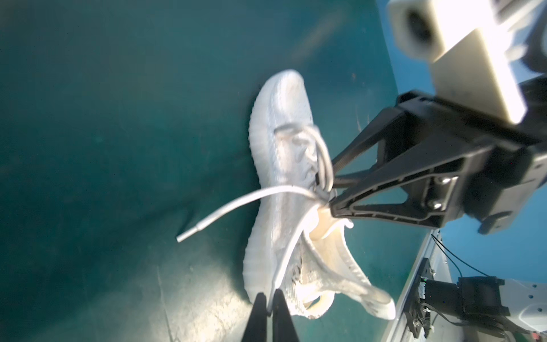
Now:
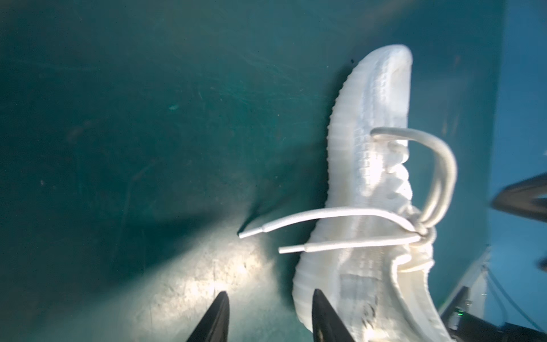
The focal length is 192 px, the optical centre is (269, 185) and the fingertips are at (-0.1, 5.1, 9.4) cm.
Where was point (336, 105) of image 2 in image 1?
[251, 120]
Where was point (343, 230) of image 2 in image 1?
[270, 214]
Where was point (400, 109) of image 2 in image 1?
[300, 115]
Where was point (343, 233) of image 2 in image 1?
[271, 216]
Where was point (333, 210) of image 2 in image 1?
[253, 194]
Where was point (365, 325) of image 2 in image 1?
[295, 283]
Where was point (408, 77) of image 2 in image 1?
[303, 92]
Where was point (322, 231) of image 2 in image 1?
[258, 222]
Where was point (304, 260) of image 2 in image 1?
[247, 251]
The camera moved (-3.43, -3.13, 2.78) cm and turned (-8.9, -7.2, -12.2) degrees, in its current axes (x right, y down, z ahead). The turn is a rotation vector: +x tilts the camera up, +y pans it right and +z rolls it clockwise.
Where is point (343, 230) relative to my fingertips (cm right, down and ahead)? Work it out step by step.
Same point in image 1: (270, 214)
Lens distortion: small
Without the rotation = (270, 214) rotated by (8.9, 7.2, 12.2) degrees = (291, 186)
Shift in x = 291 - 343 = -52 px
Pixels from centre = 291 - 269 = 22 px
Depth = (focal length * move right - pixels from centre * move ahead) / shift = (192 * (-3.43) - 22 * 2.78) / (-52) = (-658.56 - 61.16) / (-52) = -719.72 / (-52) = 13.8 cm
Right of the camera ≈ 5.3 cm
Down from the camera ≈ 3.0 cm
Offset = (right, down, depth) - fingertips = (5.3, 3.0, 13.8) - (-0.1, 5.1, 9.4) = (5.4, -2.1, 4.4) cm
Between the fingers? no
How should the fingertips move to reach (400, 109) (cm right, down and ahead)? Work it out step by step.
Same point in image 1: (300, 115)
Lens distortion: small
Without the rotation = (300, 115) rotated by (8.9, 7.2, 12.2) degrees = (348, 88)
Shift in x = 348 - 400 = -52 px
Pixels from centre = 348 - 269 = 79 px
Depth = (focal length * move right - pixels from centre * move ahead) / shift = (192 * (-3.43) - 79 * 2.78) / (-52) = (-658.56 - 219.62) / (-52) = -878.18 / (-52) = 16.9 cm
Right of the camera ≈ 11.6 cm
Down from the camera ≈ -6.3 cm
Offset = (right, down, depth) - fingertips = (11.6, -6.3, 16.9) - (-0.1, 5.1, 9.4) = (11.7, -11.4, 7.5) cm
Between the fingers? no
